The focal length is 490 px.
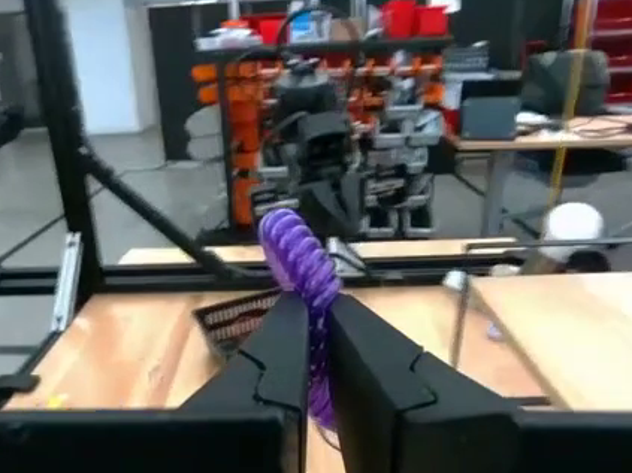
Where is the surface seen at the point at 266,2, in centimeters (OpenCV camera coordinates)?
(-35.0, -163.2, 331.4)

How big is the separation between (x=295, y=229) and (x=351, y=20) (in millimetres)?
2128

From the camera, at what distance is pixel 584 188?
295.9 cm

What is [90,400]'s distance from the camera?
0.517m

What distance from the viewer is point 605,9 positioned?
363.7 cm

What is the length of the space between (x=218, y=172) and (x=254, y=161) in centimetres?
33.0

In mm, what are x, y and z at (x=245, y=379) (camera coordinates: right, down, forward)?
(-10, 19, 65)

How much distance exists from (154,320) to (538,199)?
8.498ft

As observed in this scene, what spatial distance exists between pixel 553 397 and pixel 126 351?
486 mm

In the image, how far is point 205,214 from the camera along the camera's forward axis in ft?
9.607

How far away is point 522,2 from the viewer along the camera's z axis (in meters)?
3.844

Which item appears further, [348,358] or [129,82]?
[129,82]

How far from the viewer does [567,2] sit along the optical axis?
3864mm

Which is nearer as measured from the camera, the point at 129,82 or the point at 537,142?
the point at 537,142

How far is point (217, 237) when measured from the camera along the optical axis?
2597mm

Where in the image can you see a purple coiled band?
[295,248]

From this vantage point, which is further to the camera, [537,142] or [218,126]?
[218,126]

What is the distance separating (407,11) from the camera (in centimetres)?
201.8
